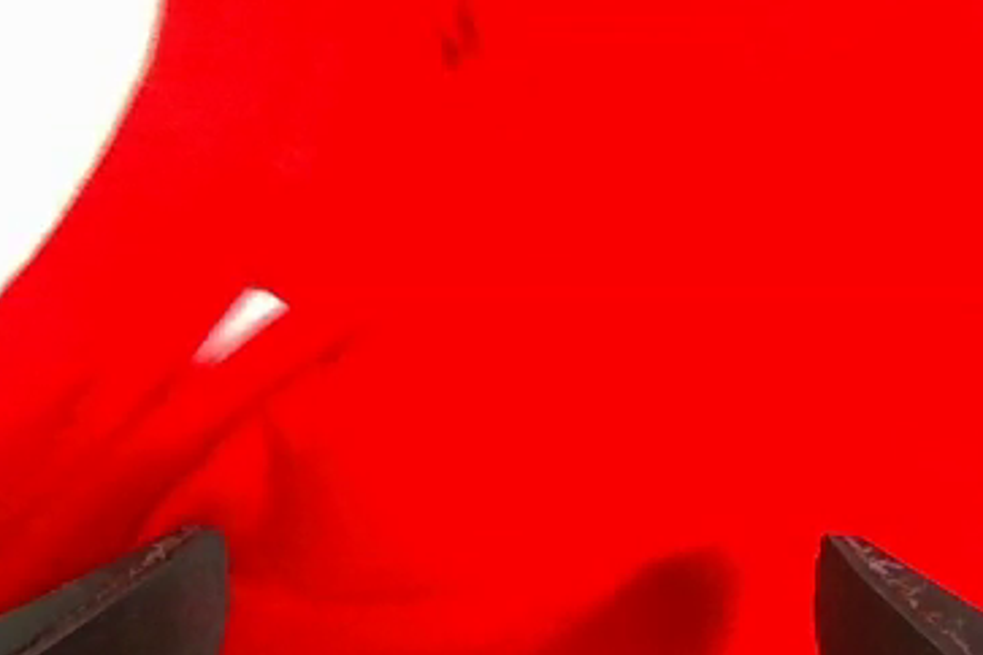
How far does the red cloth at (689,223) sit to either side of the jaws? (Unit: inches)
About 1.2 in to the right, I think.
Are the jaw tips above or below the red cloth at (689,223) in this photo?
The jaw tips appear below the red cloth at (689,223) in the photo.
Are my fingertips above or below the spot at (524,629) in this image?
The fingertips appear above the spot at (524,629) in the image.
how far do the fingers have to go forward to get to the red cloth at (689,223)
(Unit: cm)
Estimated 7.0 cm.
